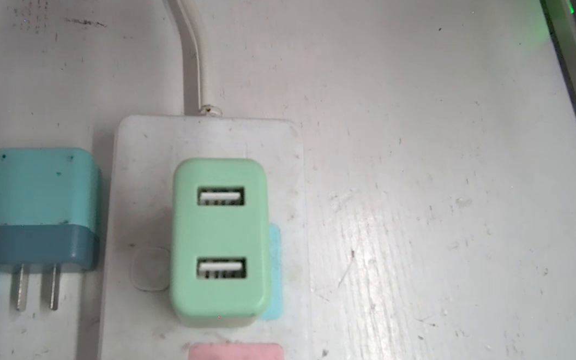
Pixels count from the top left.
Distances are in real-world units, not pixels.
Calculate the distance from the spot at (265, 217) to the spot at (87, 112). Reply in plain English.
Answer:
The segment joining the spot at (265, 217) and the spot at (87, 112) has a length of 127 mm.
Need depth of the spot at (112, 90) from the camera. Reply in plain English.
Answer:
The camera sees the spot at (112, 90) at a depth of 180 mm.
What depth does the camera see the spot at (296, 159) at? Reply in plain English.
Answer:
From where the picture was taken, the spot at (296, 159) is about 156 mm away.
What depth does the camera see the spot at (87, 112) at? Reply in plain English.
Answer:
The spot at (87, 112) is at a depth of 173 mm.
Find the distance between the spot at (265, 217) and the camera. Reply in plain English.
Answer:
The z-distance from the camera to the spot at (265, 217) is 97 mm.
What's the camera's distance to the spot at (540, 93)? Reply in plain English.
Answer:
Looking through the camera, the spot at (540, 93) is about 234 mm away.
